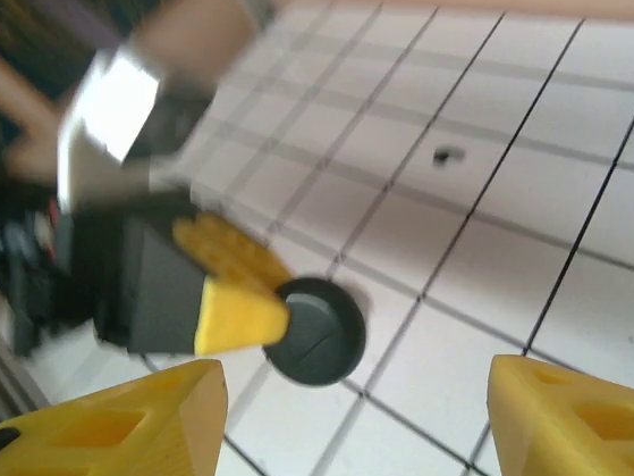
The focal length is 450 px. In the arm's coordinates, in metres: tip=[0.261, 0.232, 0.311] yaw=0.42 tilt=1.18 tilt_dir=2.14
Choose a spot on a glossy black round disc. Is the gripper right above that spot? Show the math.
Glossy black round disc: at (320, 350)
Spot straight below the gripper: below the image
Error right in the image ≈ -0.044 m
Error up in the image ≈ 0.044 m
Image right, in the arm's axes = (cos(yaw), sin(yaw)) = (cos(0.42), sin(0.42)) = (0.913, 0.408)
Image up, in the arm's axes = (-sin(yaw), cos(yaw)) = (-0.408, 0.913)
Move = error right × image right + error up × image up = -0.044 × (0.913, 0.408) + 0.044 × (-0.408, 0.913) = (-0.058, 0.022) m
Target = tip + move = (0.261, 0.232) + (-0.058, 0.022) = (0.203, 0.254) m
Distance to move = √((-0.058)² + 0.022²) = 0.062 m
Lined up (within 0.02 m)? 0.062 ≥ 0.02, so no
